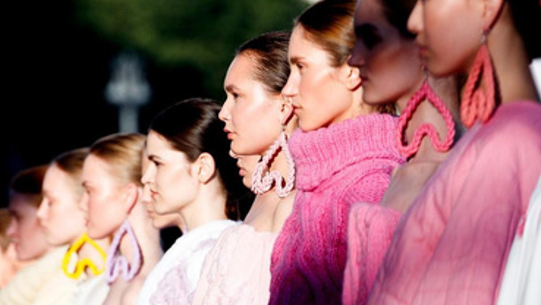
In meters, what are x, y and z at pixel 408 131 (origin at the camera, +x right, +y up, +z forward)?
(0.31, 0.05, 8.90)

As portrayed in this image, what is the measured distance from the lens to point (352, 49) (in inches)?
375

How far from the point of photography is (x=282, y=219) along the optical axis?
431 inches

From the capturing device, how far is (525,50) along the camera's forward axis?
7821 millimetres

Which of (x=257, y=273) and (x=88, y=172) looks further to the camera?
(x=88, y=172)

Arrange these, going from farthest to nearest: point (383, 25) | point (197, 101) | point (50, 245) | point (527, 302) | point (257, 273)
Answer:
point (50, 245) > point (197, 101) > point (257, 273) > point (383, 25) > point (527, 302)

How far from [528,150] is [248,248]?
12.2 feet

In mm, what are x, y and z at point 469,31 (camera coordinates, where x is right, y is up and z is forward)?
(395, 239, 7790)

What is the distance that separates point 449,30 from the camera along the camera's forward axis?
25.6ft

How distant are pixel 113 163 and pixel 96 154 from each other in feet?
0.49

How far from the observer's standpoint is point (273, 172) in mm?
10938

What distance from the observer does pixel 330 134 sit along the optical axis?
982 cm

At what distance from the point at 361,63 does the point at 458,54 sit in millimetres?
1089

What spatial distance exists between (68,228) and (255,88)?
5.47m

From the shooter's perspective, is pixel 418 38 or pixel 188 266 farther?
pixel 188 266

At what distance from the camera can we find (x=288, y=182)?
1080cm

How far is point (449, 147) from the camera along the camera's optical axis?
27.9 feet

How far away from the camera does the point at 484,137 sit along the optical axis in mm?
7560

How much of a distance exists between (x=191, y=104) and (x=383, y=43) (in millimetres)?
4667

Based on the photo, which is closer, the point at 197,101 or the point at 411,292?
the point at 411,292

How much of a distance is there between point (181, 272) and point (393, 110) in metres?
2.96

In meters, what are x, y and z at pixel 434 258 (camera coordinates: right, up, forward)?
(0.32, -0.21, 7.60)

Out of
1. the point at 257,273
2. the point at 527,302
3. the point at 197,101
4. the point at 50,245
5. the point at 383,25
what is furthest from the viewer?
the point at 50,245
